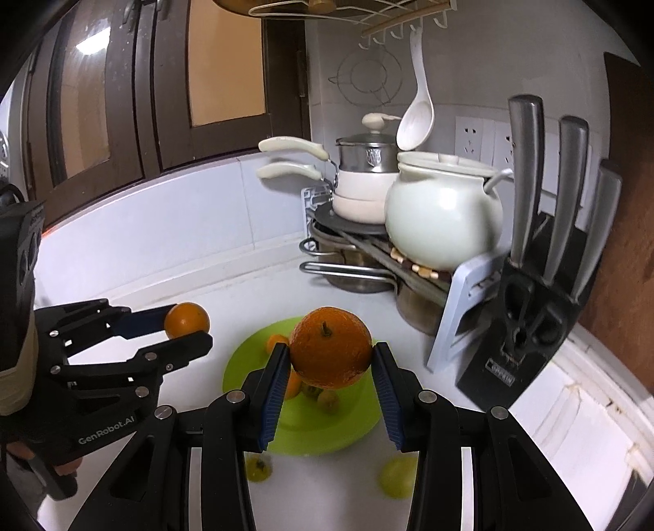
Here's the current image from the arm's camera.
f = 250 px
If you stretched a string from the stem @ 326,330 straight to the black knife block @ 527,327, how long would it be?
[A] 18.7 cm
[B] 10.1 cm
A
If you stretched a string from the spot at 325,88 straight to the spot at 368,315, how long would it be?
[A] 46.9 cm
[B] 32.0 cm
A
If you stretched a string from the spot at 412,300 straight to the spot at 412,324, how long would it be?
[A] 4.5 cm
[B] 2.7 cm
A
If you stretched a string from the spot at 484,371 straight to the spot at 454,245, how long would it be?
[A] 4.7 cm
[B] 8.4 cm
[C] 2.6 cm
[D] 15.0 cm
D
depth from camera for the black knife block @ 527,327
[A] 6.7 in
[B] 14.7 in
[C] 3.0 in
A
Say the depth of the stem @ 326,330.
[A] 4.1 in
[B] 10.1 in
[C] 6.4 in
A
